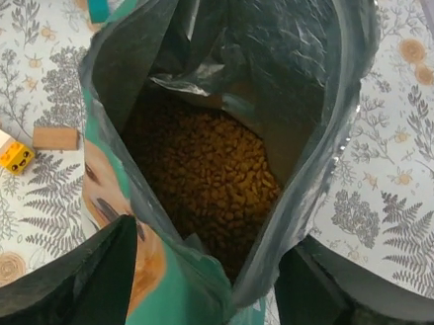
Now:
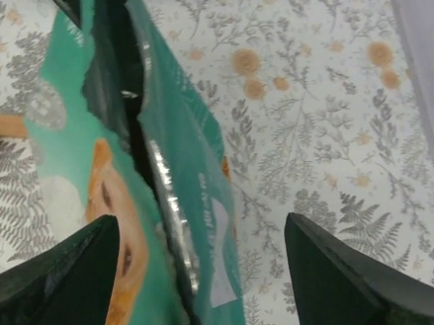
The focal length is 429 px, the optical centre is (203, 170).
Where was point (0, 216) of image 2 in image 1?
[40, 228]
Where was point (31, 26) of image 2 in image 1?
[63, 41]
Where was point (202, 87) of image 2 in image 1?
hidden
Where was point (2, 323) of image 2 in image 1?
on the gripper
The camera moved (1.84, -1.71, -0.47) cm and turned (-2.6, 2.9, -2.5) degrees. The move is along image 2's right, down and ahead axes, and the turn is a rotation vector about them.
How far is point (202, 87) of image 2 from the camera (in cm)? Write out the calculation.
Same point in image 1: hidden, so can't triangulate
Depth ≈ 55.2 cm
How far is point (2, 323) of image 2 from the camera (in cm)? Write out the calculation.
Same point in image 1: it moves with the camera, so can't triangulate
Depth ≈ 6.7 cm
